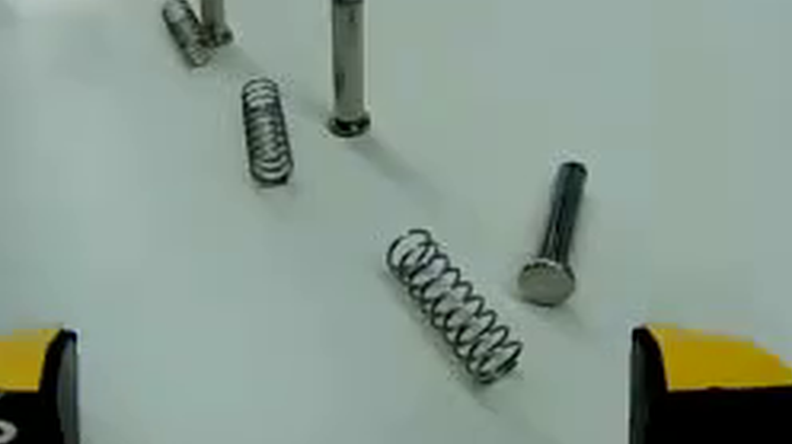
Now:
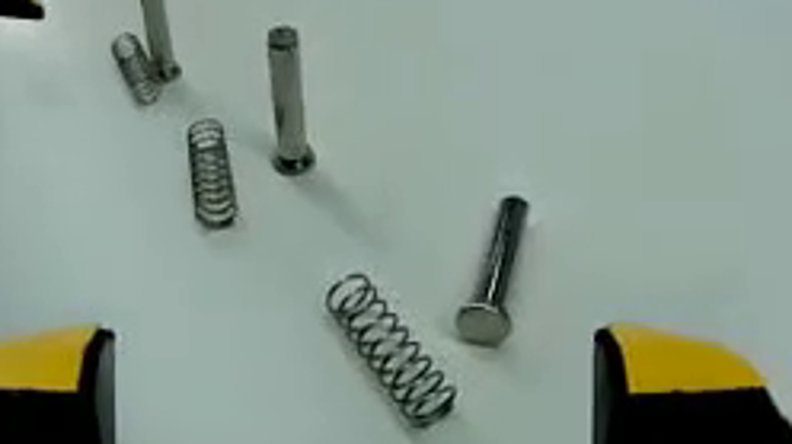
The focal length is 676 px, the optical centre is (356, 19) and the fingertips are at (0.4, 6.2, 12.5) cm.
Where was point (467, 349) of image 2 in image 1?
[528, 309]
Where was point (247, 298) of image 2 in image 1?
[301, 255]
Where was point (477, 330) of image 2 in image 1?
[539, 289]
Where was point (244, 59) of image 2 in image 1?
[296, 28]
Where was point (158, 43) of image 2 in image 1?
[211, 6]
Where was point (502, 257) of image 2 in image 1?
[561, 220]
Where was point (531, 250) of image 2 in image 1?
[588, 216]
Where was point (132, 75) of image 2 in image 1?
[183, 38]
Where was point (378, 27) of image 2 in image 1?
[430, 1]
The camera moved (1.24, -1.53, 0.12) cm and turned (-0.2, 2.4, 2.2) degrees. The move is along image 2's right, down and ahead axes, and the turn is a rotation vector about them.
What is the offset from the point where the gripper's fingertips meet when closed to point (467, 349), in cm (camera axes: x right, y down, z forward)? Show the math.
In image 1: (528, 309)
Lens distortion: too large to triangulate
Depth ≈ 18.4 cm
Right of the camera ≈ 3.3 cm
Down from the camera ≈ 9.9 cm
Offset = (right, down, depth) − fingertips = (3.3, 9.9, 18.4) − (0.4, 6.2, 12.5) = (2.9, 3.7, 5.9) cm
Between the fingers? no
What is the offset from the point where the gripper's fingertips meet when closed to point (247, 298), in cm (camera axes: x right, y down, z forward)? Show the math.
In image 1: (301, 255)
Lens distortion: too large to triangulate
Depth ≈ 20.4 cm
Right of the camera ≈ -3.5 cm
Down from the camera ≈ 9.0 cm
Offset = (right, down, depth) − fingertips = (-3.5, 9.0, 20.4) − (0.4, 6.2, 12.5) = (-3.9, 2.8, 7.9) cm
Between the fingers? no
